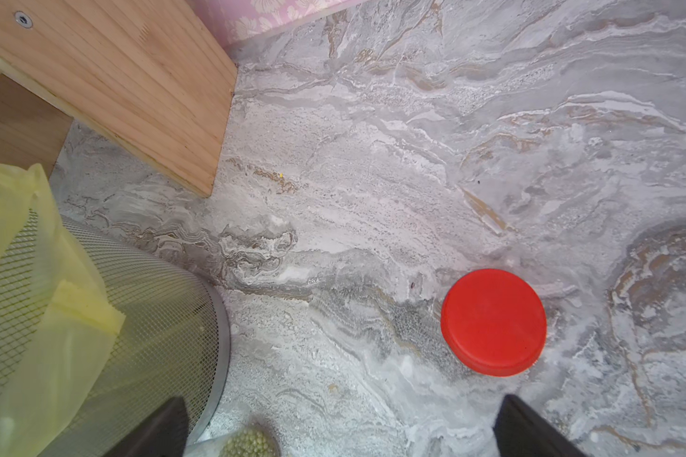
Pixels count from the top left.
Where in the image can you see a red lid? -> (493, 321)
